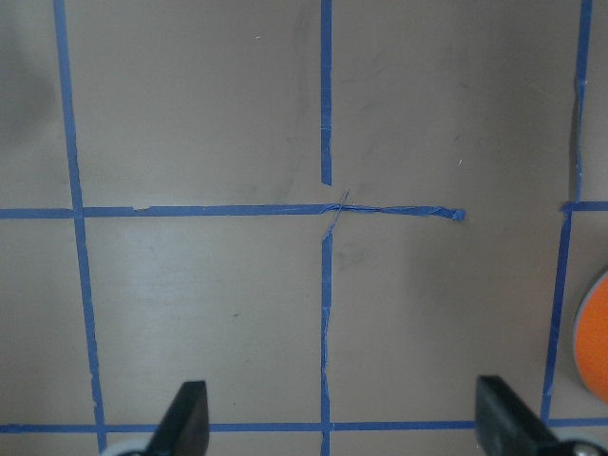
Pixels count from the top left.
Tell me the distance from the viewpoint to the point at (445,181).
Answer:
approximately 42.5 cm
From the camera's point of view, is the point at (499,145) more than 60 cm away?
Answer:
no
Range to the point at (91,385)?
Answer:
approximately 46.5 cm
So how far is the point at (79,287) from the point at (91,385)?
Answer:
approximately 10.8 cm
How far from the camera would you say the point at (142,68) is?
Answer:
approximately 40.6 cm
